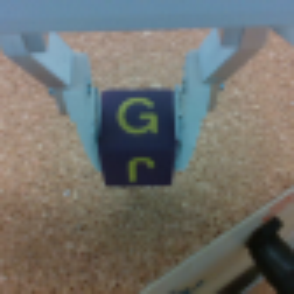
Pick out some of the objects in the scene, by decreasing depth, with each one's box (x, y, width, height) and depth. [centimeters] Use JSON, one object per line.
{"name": "white board", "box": [140, 189, 154, 105], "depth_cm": 31.5}
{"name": "black plastic handle", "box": [248, 217, 46, 77], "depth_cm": 27.9}

